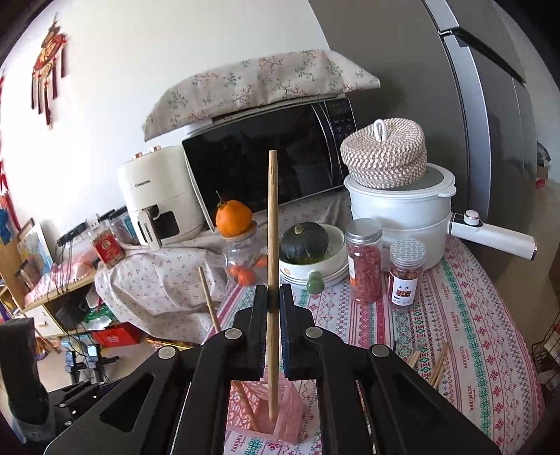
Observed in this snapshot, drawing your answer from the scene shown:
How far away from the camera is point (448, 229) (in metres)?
0.308

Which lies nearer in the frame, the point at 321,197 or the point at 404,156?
the point at 404,156

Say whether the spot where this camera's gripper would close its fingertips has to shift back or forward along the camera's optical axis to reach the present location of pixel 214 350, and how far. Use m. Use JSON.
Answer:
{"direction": "back", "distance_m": 0.064}

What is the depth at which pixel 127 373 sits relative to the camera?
623mm

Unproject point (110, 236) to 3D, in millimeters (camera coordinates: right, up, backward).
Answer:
(-554, 1, -576)

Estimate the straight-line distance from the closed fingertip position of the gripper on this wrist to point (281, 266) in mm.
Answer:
297

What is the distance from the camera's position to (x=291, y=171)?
0.531 meters

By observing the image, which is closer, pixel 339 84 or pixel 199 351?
pixel 199 351

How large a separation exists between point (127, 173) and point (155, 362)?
61.5 cm

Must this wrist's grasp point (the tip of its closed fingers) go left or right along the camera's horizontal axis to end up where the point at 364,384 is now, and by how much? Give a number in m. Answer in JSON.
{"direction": "right", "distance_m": 0.031}

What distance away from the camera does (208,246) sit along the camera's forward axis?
58.9cm

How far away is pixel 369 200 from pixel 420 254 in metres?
0.132

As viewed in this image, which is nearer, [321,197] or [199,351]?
[199,351]

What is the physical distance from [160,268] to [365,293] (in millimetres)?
538

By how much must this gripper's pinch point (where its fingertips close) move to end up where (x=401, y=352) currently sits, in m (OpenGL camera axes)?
(0.189, -0.136, -0.114)

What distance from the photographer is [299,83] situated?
0.413 meters

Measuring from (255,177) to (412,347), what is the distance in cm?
48.8

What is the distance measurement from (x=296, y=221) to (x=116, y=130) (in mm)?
830

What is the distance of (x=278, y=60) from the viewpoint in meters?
0.382

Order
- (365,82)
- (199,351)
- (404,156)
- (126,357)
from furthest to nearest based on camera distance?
1. (126,357)
2. (365,82)
3. (404,156)
4. (199,351)

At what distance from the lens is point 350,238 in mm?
305

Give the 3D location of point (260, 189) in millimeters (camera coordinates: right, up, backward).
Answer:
(-34, 119, -533)

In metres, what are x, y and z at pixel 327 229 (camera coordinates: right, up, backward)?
(0.121, 0.017, -0.472)

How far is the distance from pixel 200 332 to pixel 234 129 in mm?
662

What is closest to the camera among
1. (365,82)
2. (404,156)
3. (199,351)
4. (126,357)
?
(199,351)

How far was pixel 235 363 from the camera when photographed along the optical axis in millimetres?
65

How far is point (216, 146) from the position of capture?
0.463 meters
